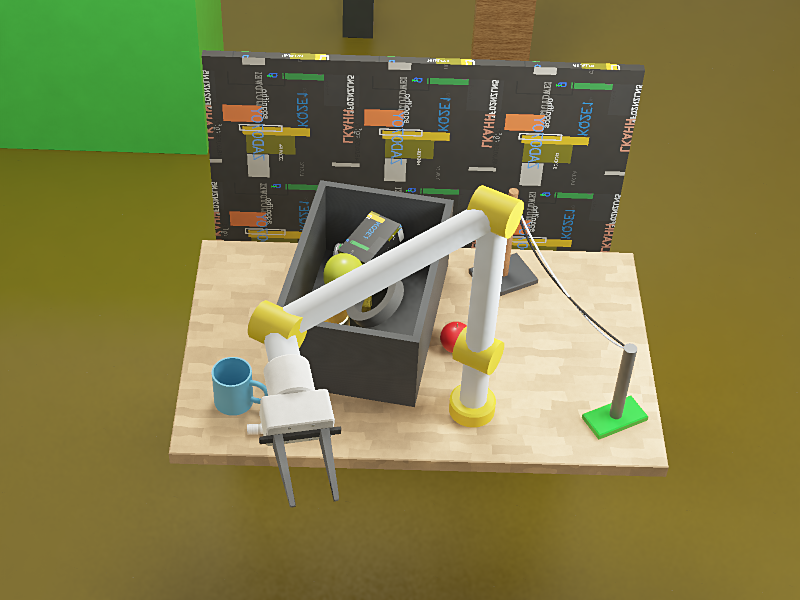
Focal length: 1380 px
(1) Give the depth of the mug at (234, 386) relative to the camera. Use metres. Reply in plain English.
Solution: The camera sees the mug at (234, 386) at a depth of 2.40 metres.
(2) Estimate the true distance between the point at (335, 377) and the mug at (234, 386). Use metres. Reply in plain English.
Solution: A string stretched from the point at (335, 377) to the mug at (234, 386) would measure 0.19 metres.
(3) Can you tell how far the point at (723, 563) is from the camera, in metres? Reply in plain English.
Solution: Measured from the camera, the point at (723, 563) is 3.17 metres away.
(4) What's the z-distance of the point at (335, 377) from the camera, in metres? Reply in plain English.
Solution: The point at (335, 377) appears at a camera distance of 2.47 metres.
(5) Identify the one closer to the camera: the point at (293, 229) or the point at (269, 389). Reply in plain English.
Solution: Comparing the point at (293, 229) and the point at (269, 389), the smaller distance from the camera belongs to the point at (269, 389).
